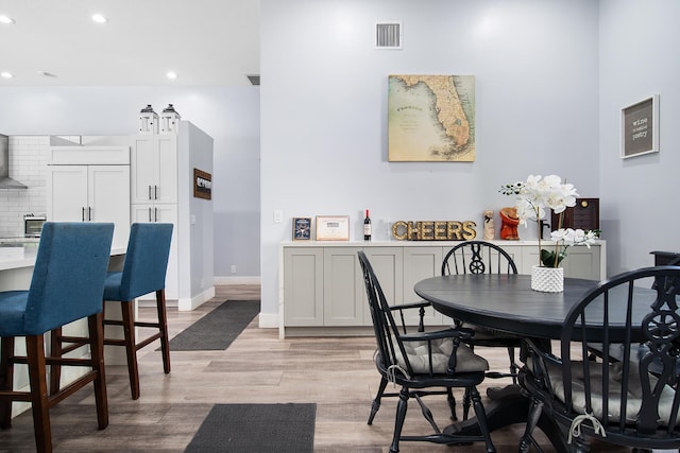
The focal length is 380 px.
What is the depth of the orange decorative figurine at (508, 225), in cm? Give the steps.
Endpoints: (509, 207), (510, 240)
Actual span: about 31.7 cm
Span in the image = sqrt((510 - 509)^2 + (240 - 207)^2) = 33 px
Depth = focal length * actual span / span in the image = 380 * 31.7 / 33 = 365.0 cm
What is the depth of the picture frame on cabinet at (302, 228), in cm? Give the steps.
Endpoints: (301, 217), (301, 240)
Actual span: about 22.4 cm
Span in the image = 240 - 217 = 23 px
Depth = focal length * actual span / span in the image = 380 * 22.4 / 23 = 370.1 cm
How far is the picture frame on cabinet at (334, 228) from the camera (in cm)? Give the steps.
Endpoints: (315, 228), (349, 228)
Actual span: about 33.1 cm
Span in the image = 349 - 315 = 34 px
Depth = focal length * actual span / span in the image = 380 * 33.1 / 34 = 369.9 cm
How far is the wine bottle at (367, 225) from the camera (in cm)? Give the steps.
Endpoints: (367, 209), (367, 241)
Actual span: about 30.2 cm
Span in the image = 241 - 209 = 32 px
Depth = focal length * actual span / span in the image = 380 * 30.2 / 32 = 358.6 cm
